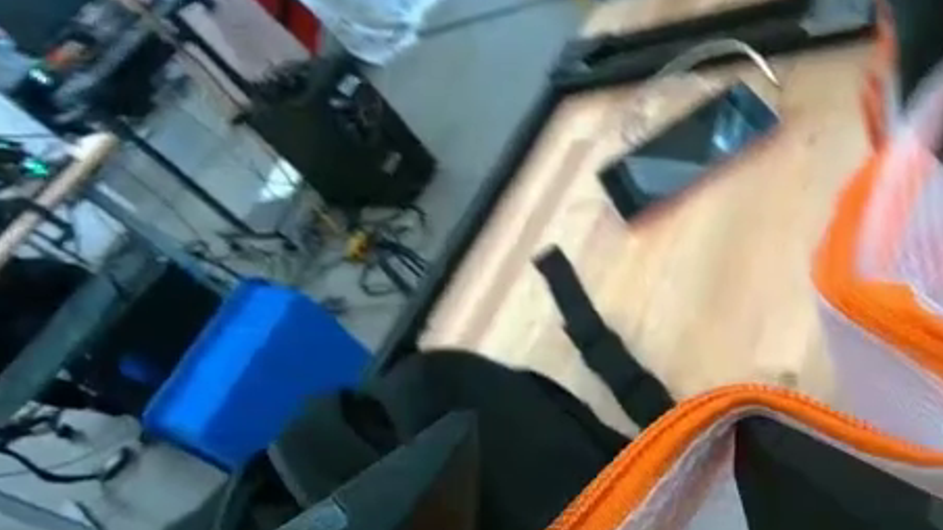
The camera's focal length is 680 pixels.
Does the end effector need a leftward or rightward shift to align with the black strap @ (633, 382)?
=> In the photo, the black strap @ (633, 382) is found to the right of the gripper.
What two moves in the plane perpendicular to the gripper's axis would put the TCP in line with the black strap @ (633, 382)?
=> The alignment correction needed for the black strap @ (633, 382) in the tool frame is 1.7 inches right and 5.4 inches down.
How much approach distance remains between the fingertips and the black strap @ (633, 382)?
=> Along the gripper's pointing direction, the black strap @ (633, 382) lies ahead of the fingertips by 12.7 inches.
